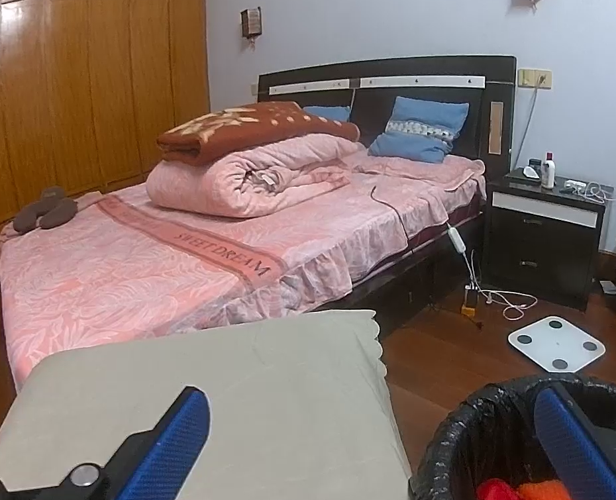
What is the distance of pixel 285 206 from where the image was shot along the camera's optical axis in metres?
1.397

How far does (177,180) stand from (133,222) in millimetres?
256

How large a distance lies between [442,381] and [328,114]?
5.594ft

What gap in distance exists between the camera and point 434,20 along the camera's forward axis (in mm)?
1798

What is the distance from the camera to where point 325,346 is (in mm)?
572

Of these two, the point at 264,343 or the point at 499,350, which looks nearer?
the point at 264,343

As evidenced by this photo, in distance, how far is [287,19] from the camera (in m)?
2.548

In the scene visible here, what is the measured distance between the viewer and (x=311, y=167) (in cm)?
151.9

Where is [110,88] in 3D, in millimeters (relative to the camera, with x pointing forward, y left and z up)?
(2853, 1653, 1311)

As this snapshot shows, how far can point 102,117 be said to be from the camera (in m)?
2.882

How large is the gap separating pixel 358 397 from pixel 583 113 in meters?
1.675

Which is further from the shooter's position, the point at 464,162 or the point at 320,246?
the point at 464,162

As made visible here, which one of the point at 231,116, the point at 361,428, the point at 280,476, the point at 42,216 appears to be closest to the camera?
the point at 280,476

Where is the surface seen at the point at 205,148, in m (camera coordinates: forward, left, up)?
(1.208, 0.323, 0.314)

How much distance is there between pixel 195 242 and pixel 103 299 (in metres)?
0.358

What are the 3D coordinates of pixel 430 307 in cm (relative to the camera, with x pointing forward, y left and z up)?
(154.9, -48.2, -22.8)

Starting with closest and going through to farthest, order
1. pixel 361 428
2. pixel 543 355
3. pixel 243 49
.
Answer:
pixel 361 428, pixel 543 355, pixel 243 49

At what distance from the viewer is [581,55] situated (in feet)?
4.375

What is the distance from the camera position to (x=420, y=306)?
1.517 meters

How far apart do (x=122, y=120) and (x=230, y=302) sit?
9.056 feet

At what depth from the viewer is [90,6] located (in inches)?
97.75

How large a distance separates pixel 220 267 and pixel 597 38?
175.7cm

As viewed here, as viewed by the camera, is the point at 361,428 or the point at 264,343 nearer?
the point at 361,428
